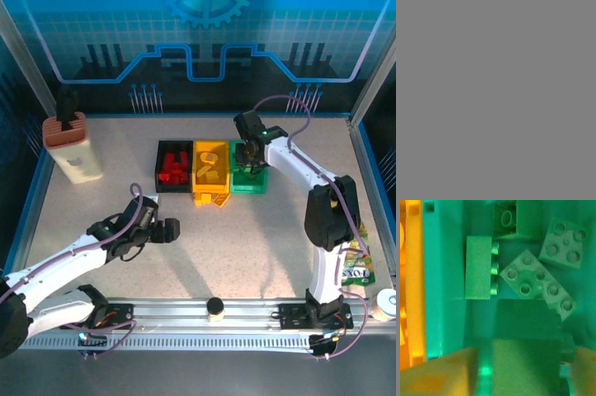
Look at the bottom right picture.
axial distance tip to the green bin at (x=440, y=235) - 0.062 metres
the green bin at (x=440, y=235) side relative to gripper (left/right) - left
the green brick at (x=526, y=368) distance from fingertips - 0.018 metres
